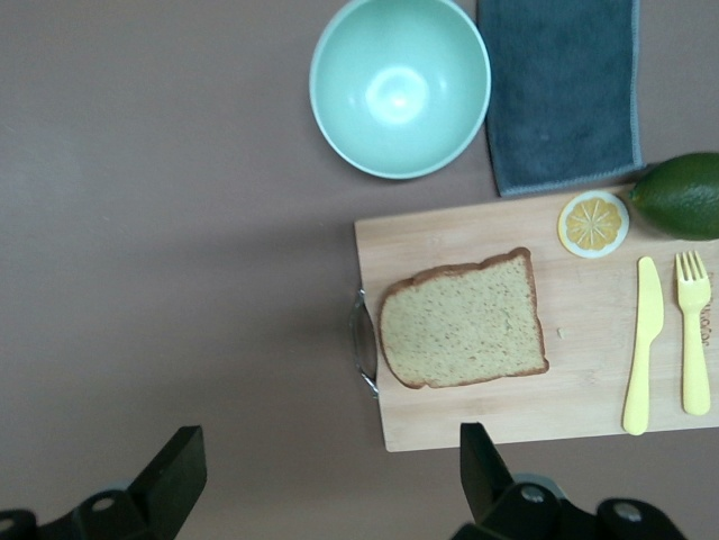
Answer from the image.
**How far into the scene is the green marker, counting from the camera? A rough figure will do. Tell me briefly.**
I can't find the green marker in this picture.

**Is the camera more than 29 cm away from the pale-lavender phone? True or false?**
I can't see the pale-lavender phone here.

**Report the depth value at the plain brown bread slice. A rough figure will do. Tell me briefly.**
Roughly 39 cm from the viewpoint.

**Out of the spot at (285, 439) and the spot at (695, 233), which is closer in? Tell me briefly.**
The nearer one is the spot at (695, 233).

